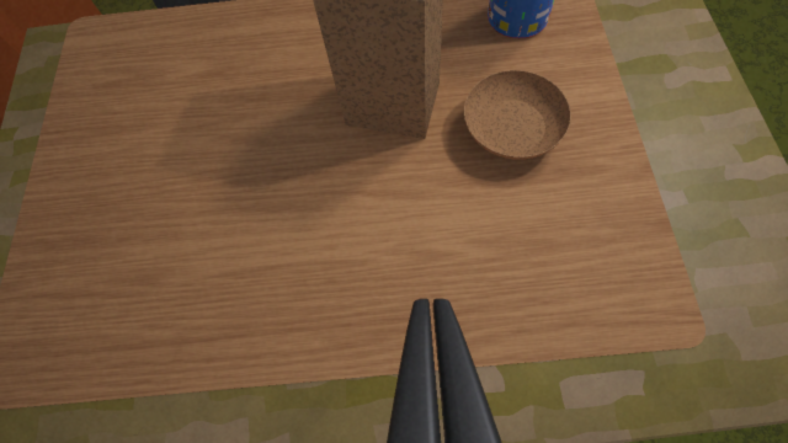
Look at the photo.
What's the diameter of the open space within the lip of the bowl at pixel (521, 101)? 0.10 meters
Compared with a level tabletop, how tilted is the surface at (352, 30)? 90°
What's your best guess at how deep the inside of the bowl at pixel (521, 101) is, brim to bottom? 0.02 meters
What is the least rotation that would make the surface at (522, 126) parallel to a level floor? 0°
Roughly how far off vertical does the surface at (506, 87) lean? 45°
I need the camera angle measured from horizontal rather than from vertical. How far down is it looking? 66°
